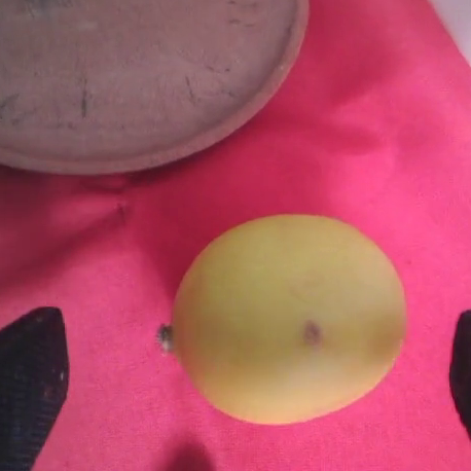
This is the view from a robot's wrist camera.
quick check: the brown plate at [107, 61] left or right of the tool tip Left
quick check: the red cloth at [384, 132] left or right of the tool tip Right
How far apart are the fingertips and the yellow lemon? Roughly 0.012m
you need to point at the brown plate - up or down in your camera picture? Up
How much more forward travel do the fingers need to be level with the red cloth? Roughly 0.079m
Operator here: in the gripper camera, should I jog up or down to aim at the red cloth? Up
gripper pushed 0.05m where it points... still short of the brown plate? Yes or no? Yes
